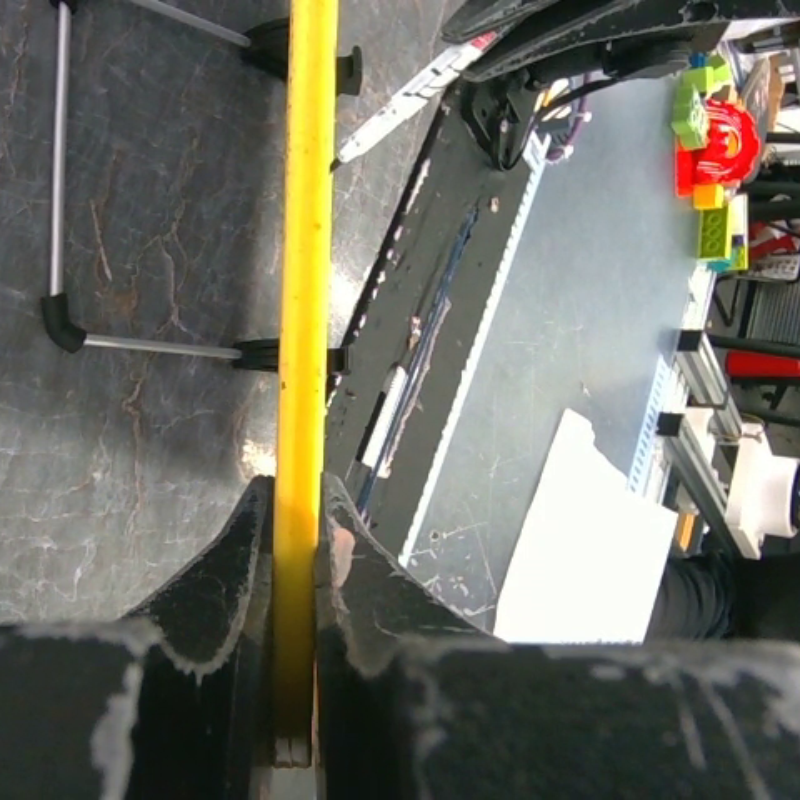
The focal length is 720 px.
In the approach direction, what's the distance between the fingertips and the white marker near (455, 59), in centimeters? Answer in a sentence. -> The remaining forward travel before the fingers are even with the white marker near (455, 59) is 18.1 cm.
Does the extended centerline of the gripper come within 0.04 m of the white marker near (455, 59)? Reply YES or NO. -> NO
